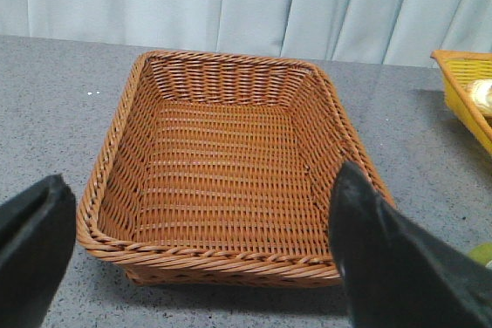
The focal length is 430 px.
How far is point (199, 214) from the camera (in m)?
0.392
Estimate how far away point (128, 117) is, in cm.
42.5
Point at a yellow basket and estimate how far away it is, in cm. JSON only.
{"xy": [461, 67], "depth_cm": 61.9}
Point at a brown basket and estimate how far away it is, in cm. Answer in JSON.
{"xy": [223, 154], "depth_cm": 47.2}
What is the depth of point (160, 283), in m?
0.328
